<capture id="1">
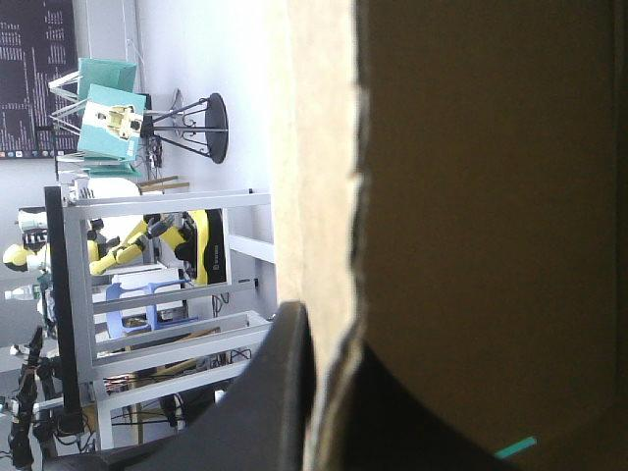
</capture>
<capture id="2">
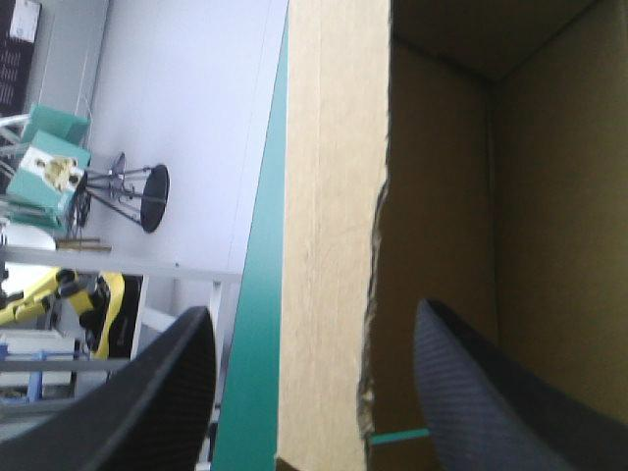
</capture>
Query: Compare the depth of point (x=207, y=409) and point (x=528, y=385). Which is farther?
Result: Point (x=207, y=409).
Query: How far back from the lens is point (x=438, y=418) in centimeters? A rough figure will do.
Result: Approx. 10 centimetres.
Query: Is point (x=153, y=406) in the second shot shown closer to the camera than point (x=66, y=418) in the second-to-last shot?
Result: Yes.
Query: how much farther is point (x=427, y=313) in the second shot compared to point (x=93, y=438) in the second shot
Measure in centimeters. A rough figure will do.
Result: Approx. 4 centimetres.
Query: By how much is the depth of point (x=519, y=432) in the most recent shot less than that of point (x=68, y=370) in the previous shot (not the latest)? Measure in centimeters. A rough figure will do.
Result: 144 centimetres.
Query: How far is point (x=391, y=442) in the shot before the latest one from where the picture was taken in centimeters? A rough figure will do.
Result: Approx. 6 centimetres.
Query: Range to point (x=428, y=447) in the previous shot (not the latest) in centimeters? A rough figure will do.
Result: Approx. 6 centimetres.
